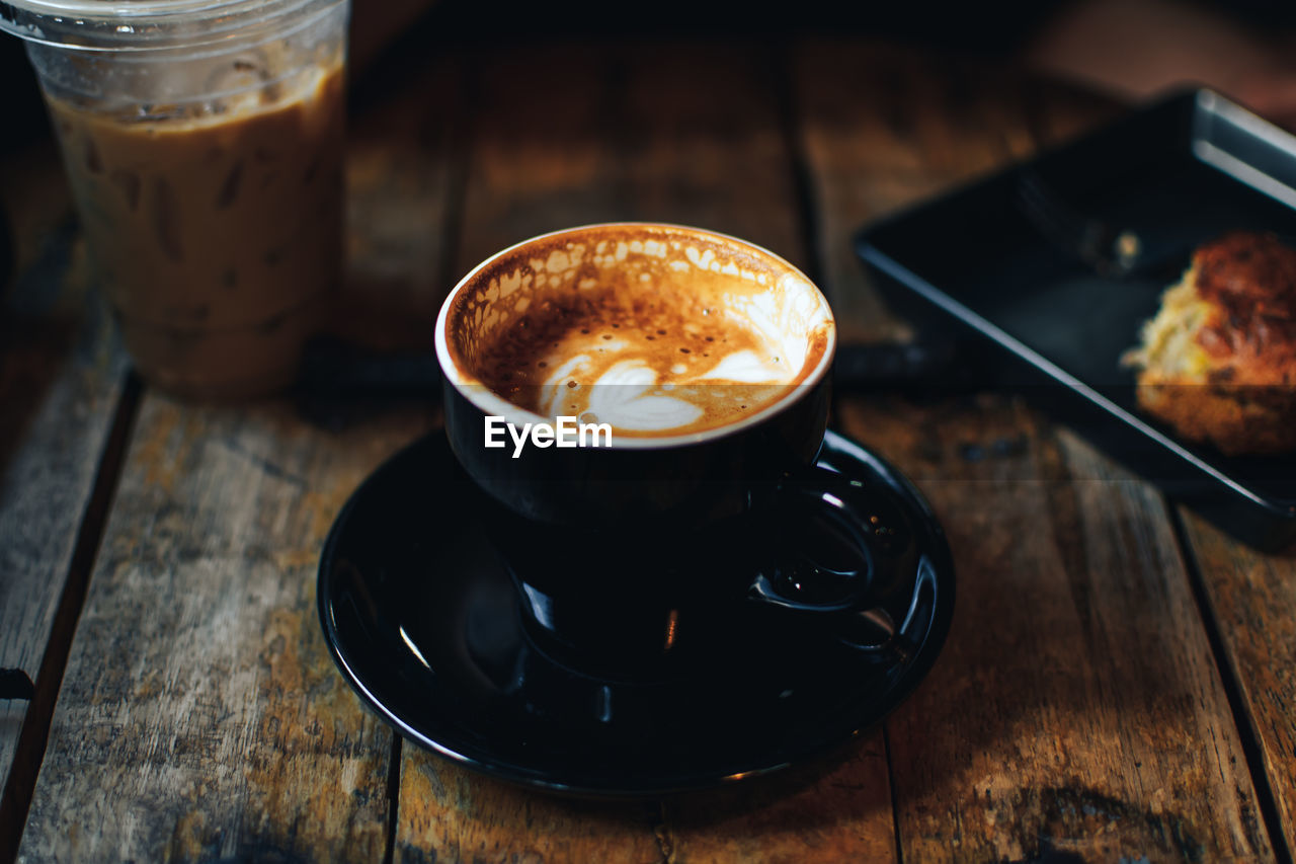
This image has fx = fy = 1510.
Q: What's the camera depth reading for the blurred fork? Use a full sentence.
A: The scene depth at the blurred fork is 53.0 cm.
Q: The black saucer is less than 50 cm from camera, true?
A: Yes
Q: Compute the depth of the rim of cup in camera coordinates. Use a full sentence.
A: From the lens, the rim of cup is about 30.6 cm away.
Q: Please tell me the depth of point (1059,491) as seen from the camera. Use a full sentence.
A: From where the picture was taken, point (1059,491) is about 42.7 cm away.
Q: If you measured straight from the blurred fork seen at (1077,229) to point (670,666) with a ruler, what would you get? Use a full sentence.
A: The Euclidean distance from the blurred fork seen at (1077,229) to point (670,666) measures 26.6 cm.
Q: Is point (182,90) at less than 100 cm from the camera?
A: Yes
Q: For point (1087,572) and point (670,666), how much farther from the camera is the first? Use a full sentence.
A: How much farther point (1087,572) is than point (670,666) from the camera: 5.4 cm.
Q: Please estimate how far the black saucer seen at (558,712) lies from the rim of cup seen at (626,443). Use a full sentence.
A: The estimated distance from the rim of cup seen at (626,443) to the black saucer seen at (558,712) is 7.0 cm.
